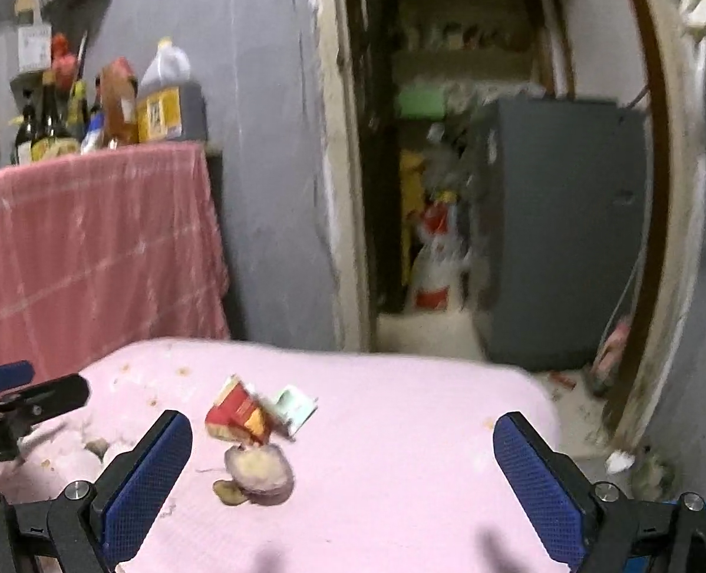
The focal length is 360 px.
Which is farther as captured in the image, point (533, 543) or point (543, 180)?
point (543, 180)

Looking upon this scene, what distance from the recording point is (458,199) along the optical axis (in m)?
1.53

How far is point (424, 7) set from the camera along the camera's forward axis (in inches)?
57.82

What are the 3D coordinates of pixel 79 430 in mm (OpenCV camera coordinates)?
(-225, 116, 218)

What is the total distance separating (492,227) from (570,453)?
2.290 feet

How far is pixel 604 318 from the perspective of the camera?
94.0cm

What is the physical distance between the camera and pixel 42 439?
0.20m

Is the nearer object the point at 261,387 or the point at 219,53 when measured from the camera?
the point at 261,387

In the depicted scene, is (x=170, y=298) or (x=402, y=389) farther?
(x=170, y=298)

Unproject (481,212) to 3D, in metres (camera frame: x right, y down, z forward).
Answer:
(0.445, -0.260, 1.182)

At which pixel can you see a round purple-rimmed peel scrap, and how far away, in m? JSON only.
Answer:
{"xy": [261, 473], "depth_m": 0.189}

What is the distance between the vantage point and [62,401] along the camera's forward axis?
5.24 inches

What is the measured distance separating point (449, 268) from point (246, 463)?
145.2cm

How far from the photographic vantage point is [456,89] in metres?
1.60

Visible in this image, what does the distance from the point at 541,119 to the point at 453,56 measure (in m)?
1.04

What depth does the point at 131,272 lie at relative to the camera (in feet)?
1.42

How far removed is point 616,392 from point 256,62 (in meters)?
1.14

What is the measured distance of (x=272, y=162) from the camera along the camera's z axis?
64.1 cm
